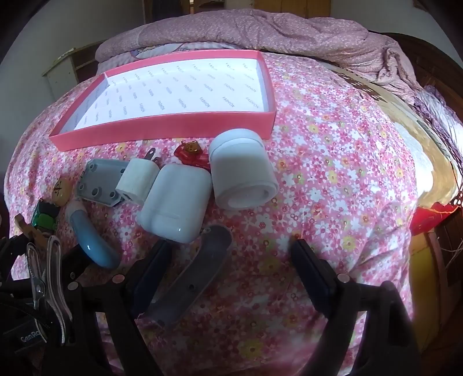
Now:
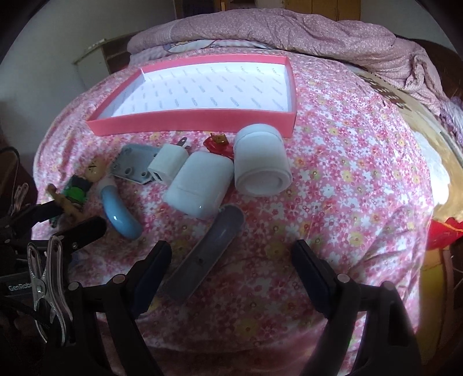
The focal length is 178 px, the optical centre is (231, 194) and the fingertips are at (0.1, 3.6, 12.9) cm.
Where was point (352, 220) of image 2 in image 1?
[342, 225]
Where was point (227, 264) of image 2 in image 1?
[220, 287]
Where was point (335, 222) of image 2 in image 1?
[326, 228]
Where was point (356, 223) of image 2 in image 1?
[346, 227]
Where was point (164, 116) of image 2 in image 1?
[130, 125]
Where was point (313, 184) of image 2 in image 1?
[298, 189]
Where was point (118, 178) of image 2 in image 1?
[86, 201]
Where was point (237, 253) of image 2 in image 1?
[229, 275]
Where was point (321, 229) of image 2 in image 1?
[313, 237]
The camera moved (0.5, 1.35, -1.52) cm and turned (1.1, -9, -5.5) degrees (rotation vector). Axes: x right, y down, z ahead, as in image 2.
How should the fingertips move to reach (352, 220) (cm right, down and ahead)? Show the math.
Match in image 1: (342, 225)
Lens distortion: too large to triangulate
Estimated depth ≈ 12.0 cm
Right of the camera ≈ 9.9 cm
Down from the camera ≈ 2.1 cm
Offset = (right, down, depth) - fingertips = (9.9, 2.1, 12.0) - (0.1, 3.6, 12.9) = (9.8, -1.5, -0.9) cm
Would closing now pinch that exact spot? no
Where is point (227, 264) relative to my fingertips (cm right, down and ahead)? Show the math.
Match in image 1: (220, 287)
Lens distortion: too large to triangulate
Estimated depth ≈ 12.0 cm
Right of the camera ≈ -0.3 cm
Down from the camera ≈ 4.9 cm
Offset = (right, down, depth) - fingertips = (-0.3, 4.9, 12.0) - (0.1, 3.6, 12.9) = (-0.4, 1.3, -0.9) cm
Would closing now pinch that exact spot? maybe
